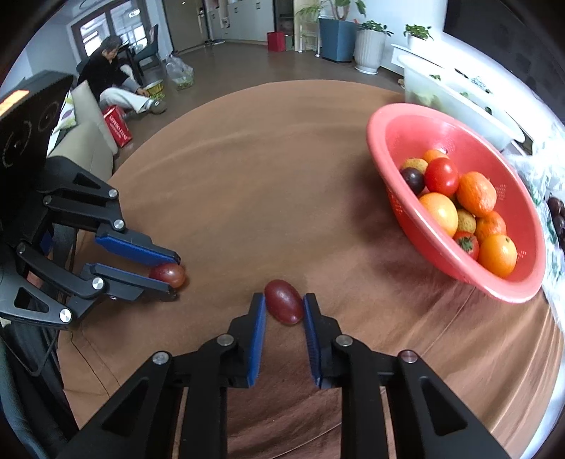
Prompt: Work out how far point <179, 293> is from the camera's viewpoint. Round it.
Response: Roughly 13 cm from the viewpoint.

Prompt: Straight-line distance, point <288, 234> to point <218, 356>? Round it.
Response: 10 cm or so.

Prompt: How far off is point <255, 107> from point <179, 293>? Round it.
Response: It's about 25 cm.

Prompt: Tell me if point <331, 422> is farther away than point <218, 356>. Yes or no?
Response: yes

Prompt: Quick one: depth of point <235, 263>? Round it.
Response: It's roughly 14 cm from the lens.

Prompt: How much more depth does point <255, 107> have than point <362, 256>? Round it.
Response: I'd say 10 cm.

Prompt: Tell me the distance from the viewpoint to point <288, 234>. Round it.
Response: Looks like 15 cm.

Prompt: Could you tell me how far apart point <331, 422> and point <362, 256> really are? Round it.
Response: It's about 11 cm.

